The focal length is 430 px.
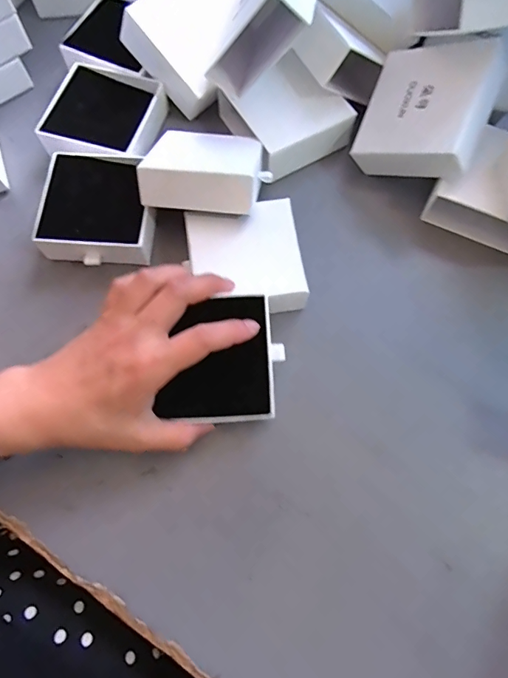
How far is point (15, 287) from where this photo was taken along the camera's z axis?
1.222 ft

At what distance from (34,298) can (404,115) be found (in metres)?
0.35

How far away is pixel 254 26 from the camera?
12.85 inches

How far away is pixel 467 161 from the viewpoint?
1.121 ft

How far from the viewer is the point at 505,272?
0.37 m

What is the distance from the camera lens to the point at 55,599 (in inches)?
12.43

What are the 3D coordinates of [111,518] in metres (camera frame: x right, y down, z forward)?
(-0.104, 0.132, 0.315)

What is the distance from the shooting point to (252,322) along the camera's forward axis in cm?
29.4

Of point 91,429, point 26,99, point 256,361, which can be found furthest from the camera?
point 26,99

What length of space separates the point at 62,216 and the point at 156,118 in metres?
0.13

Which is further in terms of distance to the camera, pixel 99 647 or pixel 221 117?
pixel 221 117

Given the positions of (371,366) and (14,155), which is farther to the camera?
(14,155)

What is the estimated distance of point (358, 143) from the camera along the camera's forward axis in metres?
0.38

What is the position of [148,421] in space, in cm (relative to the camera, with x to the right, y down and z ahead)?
(-6.8, 5.4, 27.8)

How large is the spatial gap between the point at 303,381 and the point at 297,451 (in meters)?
0.06

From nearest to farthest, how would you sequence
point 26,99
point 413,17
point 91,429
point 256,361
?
point 91,429
point 256,361
point 413,17
point 26,99

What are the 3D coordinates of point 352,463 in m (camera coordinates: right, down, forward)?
(0.081, 0.102, 0.354)

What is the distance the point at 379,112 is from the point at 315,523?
34.5 centimetres

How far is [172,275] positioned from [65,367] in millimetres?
88

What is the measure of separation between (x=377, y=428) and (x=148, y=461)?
0.18 meters

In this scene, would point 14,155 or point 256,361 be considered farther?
point 14,155

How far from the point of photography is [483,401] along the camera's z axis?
1.099 ft

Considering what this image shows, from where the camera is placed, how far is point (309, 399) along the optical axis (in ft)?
1.20
